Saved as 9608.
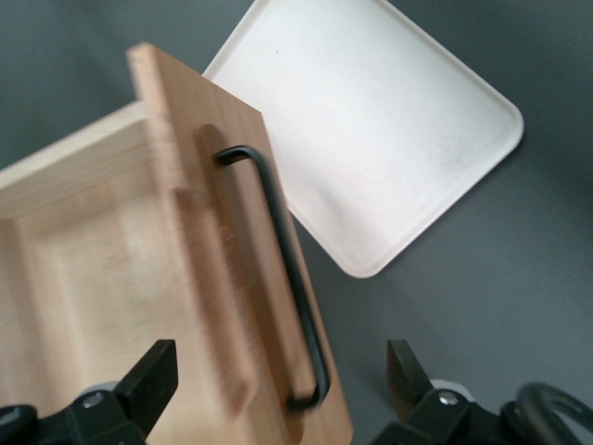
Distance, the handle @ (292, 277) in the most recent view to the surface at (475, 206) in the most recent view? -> 29.2 centimetres
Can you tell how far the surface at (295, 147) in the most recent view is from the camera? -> 48.9 centimetres
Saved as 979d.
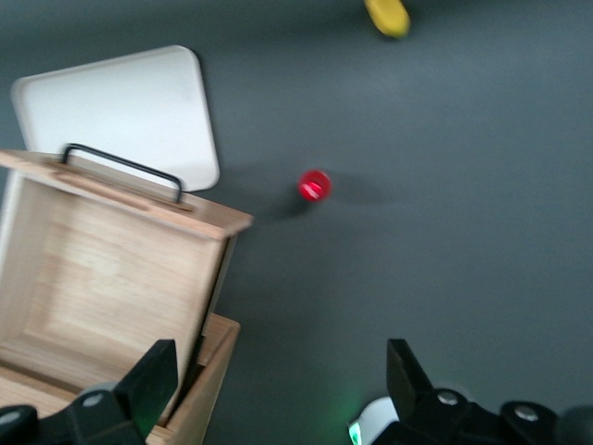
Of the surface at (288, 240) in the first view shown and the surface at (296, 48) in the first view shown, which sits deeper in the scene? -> The surface at (296, 48) in the first view shown
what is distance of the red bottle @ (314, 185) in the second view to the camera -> 58.7 centimetres
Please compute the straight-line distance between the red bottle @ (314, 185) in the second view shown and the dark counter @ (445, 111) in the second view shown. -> 28.7 centimetres
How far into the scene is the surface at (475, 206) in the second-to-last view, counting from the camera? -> 40.9 centimetres
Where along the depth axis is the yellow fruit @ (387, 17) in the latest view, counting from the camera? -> 59.7 centimetres
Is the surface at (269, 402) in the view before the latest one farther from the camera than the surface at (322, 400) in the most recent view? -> No
